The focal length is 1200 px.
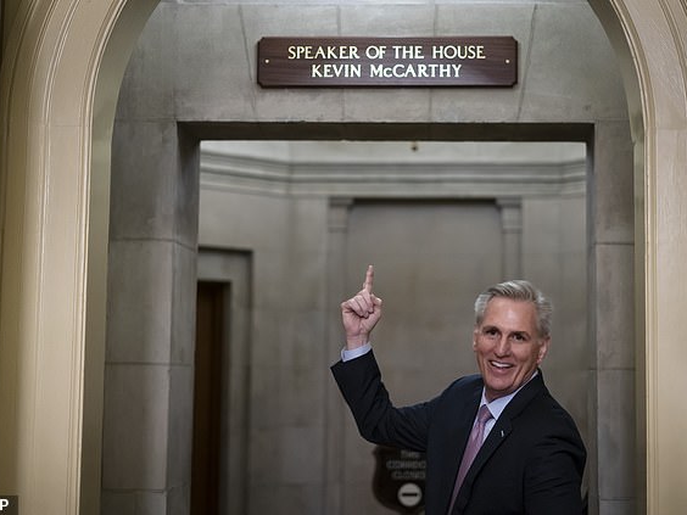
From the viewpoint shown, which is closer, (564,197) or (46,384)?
(46,384)

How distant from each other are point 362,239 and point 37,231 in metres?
6.04

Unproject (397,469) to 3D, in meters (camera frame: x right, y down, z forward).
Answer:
(0.42, 1.65, 9.29)

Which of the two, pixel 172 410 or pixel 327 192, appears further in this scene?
pixel 327 192

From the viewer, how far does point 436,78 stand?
19.1ft

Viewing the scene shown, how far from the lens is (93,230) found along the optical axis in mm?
3999

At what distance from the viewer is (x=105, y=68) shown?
411cm

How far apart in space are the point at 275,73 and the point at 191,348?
154 centimetres

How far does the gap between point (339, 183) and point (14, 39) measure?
5.84 metres

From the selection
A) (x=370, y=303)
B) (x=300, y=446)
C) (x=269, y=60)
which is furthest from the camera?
(x=300, y=446)

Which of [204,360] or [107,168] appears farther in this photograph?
[204,360]

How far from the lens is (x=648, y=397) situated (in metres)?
3.74

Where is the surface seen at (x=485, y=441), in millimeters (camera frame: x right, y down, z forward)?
(404, 523, 3403)

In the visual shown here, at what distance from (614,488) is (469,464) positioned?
2.39 m

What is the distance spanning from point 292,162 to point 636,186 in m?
5.94

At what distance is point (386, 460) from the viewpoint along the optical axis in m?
9.35

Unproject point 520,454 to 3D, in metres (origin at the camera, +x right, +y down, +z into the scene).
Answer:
(0.49, 0.55, 3.33)

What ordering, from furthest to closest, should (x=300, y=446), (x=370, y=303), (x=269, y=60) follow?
(x=300, y=446), (x=269, y=60), (x=370, y=303)

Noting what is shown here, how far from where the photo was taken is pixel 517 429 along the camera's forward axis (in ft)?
11.1

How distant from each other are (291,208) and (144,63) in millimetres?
3985

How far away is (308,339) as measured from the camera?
967cm

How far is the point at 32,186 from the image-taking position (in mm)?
3966

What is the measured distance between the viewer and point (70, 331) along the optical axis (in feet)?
12.8
